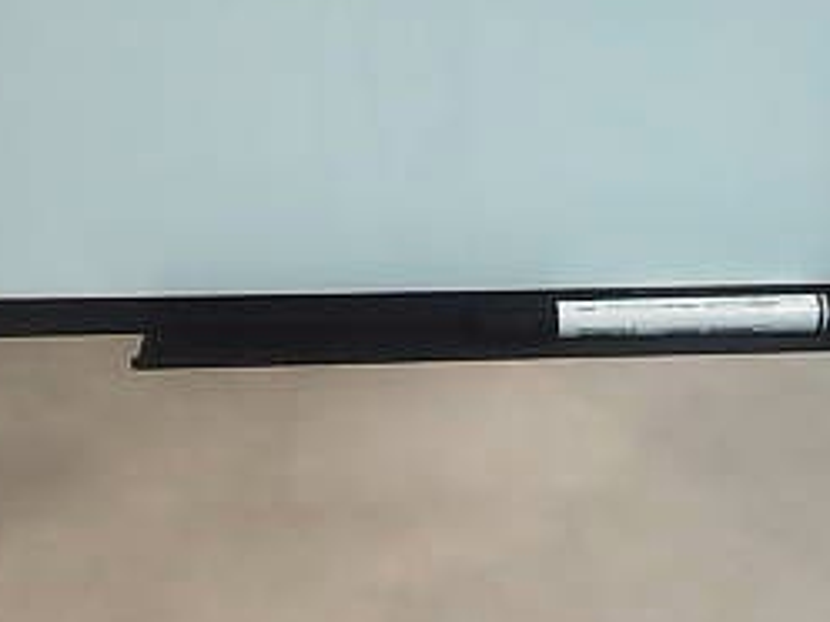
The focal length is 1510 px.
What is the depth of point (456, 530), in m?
1.630
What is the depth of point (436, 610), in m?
1.521
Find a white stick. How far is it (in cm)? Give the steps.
Pixel: (691, 316)
Edge pixels: (557, 318), (828, 315)
Span in the image = √((828 - 557)² + (318 - 315)²) = 271 px
True span ≈ 10.8 cm
Depth = focal length · true span / span in the image = 1510 · 10.8 / 271 = 60.2 cm
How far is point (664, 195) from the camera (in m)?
0.586
